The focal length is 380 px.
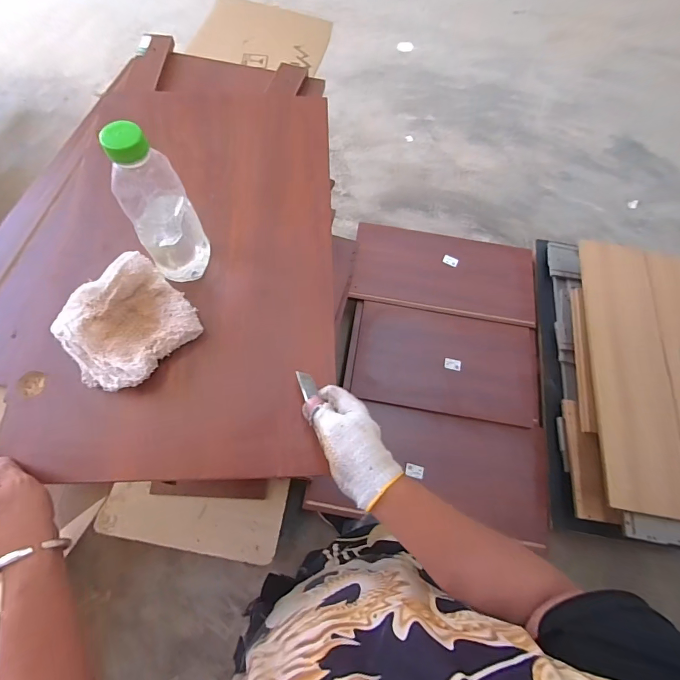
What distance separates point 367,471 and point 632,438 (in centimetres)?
128.0

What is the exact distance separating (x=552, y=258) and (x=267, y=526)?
153.9 cm

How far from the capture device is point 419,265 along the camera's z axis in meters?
1.604

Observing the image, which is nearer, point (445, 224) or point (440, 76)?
point (445, 224)

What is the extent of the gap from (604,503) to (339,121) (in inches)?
85.38

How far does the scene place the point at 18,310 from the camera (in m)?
0.541

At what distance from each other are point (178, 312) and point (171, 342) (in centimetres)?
4.3

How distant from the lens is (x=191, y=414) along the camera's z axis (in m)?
0.476

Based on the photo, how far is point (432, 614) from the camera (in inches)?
13.63

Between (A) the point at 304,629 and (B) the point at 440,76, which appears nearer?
(A) the point at 304,629

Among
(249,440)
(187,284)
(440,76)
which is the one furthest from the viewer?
(440,76)

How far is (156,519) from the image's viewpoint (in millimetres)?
1223

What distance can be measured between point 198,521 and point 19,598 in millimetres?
924

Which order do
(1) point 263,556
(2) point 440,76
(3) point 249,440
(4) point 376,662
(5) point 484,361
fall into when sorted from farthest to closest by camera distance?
(2) point 440,76, (5) point 484,361, (1) point 263,556, (3) point 249,440, (4) point 376,662

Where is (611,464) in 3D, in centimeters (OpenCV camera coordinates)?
(90.2, 41.1, 128.0)

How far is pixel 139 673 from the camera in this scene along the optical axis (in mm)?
1163

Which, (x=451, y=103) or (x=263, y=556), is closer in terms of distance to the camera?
(x=263, y=556)

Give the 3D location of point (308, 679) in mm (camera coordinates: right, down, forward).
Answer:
(-26, 285, 324)

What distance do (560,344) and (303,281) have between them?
4.328ft

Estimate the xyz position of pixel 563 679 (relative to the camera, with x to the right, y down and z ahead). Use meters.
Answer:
(0.145, 0.219, 0.251)

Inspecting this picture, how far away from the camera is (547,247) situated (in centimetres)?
166.5

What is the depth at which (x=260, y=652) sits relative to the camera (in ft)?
1.287

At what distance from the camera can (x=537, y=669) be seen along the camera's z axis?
0.257 metres
